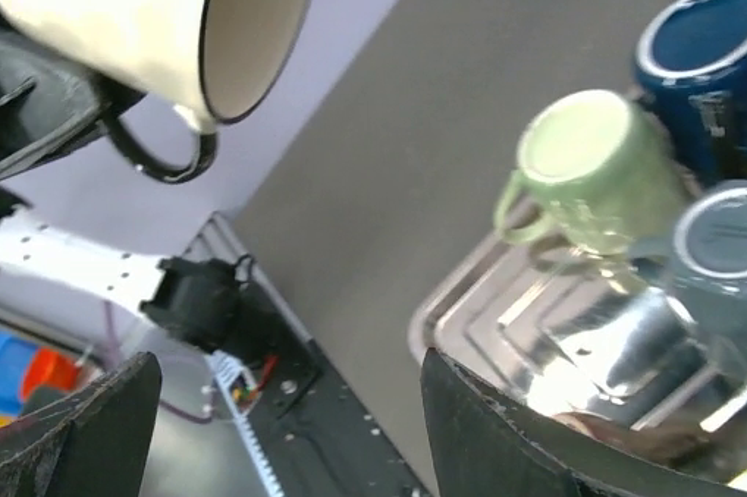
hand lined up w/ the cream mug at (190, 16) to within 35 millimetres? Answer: No
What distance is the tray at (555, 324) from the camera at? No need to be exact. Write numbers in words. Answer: Four hundred twenty-four millimetres
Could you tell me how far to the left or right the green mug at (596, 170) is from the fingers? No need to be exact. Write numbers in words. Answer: One hundred eighty-three millimetres to the right
